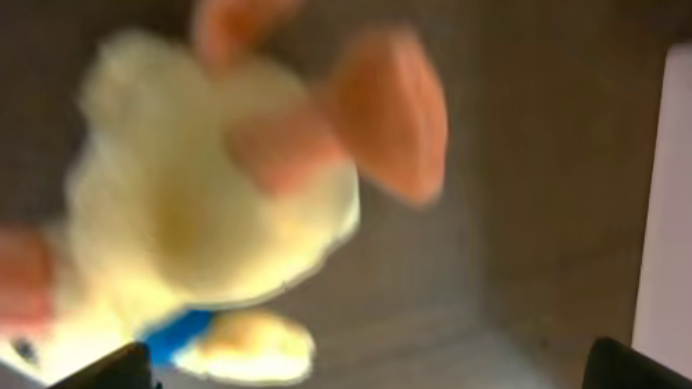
how much further is the point at x=31, y=7 than the point at x=641, y=359 from the cam
Answer: Around 69 mm.
What is the depth value of the point at x=623, y=317?
Answer: Around 186 mm.
What is the Euclidean distance between the point at x=224, y=181 and the point at x=569, y=343?
Answer: Around 162 mm.
How much further from the camera does the point at x=460, y=171 appear to be than the point at x=224, y=181?
Answer: Around 55 mm.
In three-dimensional space, how far apart are the point at x=580, y=295 and the point at x=460, y=171?
Answer: Around 77 mm.
please estimate depth for the point at x=580, y=295
Answer: Around 182 mm.
